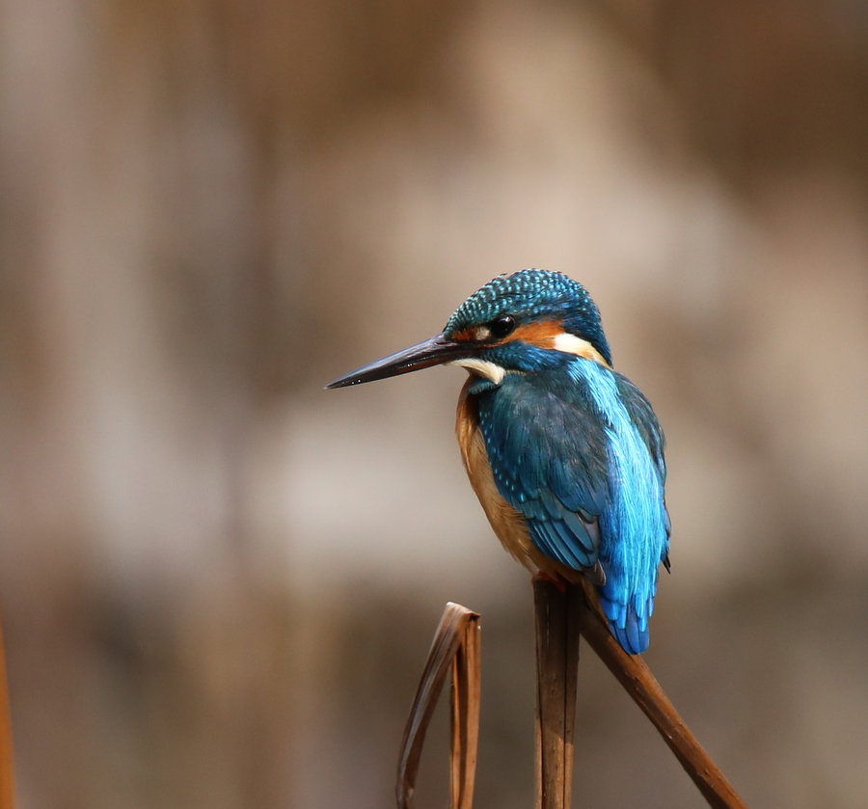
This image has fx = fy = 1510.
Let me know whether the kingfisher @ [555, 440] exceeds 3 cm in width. yes
